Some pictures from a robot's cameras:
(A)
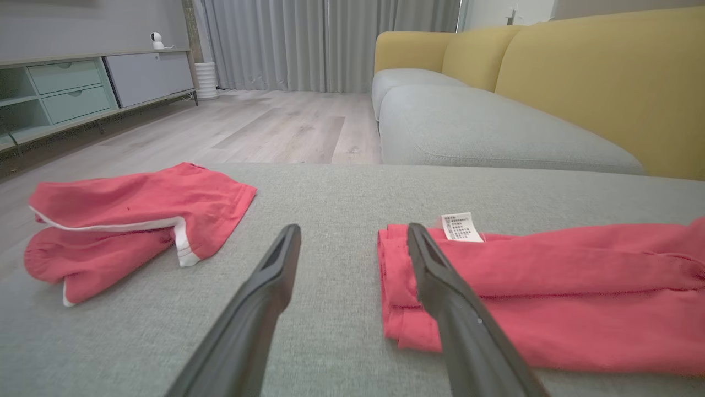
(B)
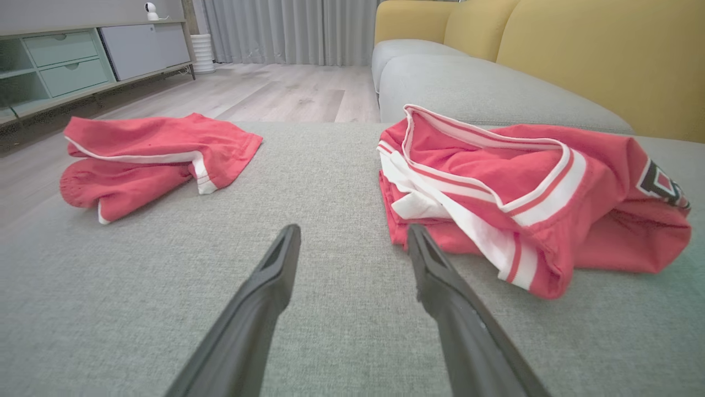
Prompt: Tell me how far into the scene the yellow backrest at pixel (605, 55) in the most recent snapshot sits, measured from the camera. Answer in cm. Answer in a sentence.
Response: The camera sees the yellow backrest at pixel (605, 55) in the most recent snapshot at a depth of 73.7 cm.

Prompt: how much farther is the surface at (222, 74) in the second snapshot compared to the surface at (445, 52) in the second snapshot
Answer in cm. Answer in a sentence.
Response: The distance from the camera to the surface at (222, 74) in the second snapshot exceeds that to the surface at (445, 52) in the second snapshot by 128.7 cm.

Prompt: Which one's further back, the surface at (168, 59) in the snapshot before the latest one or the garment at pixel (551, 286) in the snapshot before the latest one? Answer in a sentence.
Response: Comparing the surface at (168, 59) in the snapshot before the latest one with the garment at pixel (551, 286) in the snapshot before the latest one, the object at greater depth is the surface at (168, 59) in the snapshot before the latest one.

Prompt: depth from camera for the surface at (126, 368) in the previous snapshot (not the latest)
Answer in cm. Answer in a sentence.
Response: The z-distance from the camera to the surface at (126, 368) in the previous snapshot (not the latest) is 15.2 cm.

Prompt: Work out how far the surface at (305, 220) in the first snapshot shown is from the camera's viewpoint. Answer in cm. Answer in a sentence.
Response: In camera coordinates, the surface at (305, 220) in the first snapshot shown has a depth of 27.1 cm.

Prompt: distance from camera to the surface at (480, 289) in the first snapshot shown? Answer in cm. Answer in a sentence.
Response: The surface at (480, 289) in the first snapshot shown appears at a camera distance of 17.7 cm.

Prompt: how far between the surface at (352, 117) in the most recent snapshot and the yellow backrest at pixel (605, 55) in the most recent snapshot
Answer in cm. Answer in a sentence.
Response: The straight-line distance between the surface at (352, 117) in the most recent snapshot and the yellow backrest at pixel (605, 55) in the most recent snapshot is 117.1 cm.

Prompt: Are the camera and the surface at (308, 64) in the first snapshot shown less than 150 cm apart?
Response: no

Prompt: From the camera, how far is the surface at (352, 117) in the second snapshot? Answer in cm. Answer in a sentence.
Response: The depth at the surface at (352, 117) in the second snapshot is 164.4 cm.

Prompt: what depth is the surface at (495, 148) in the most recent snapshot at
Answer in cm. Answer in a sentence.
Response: The surface at (495, 148) in the most recent snapshot appears at a camera distance of 22.9 cm.

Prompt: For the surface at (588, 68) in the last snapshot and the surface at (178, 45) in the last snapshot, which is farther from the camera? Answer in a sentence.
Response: Of the surface at (588, 68) in the last snapshot and the surface at (178, 45) in the last snapshot, the more distant from the viewpoint is the surface at (178, 45) in the last snapshot.

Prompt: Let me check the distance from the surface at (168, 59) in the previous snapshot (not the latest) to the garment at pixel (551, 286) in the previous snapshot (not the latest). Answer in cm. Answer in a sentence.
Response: A straight line from the surface at (168, 59) in the previous snapshot (not the latest) to the garment at pixel (551, 286) in the previous snapshot (not the latest) would be 283.1 cm long.

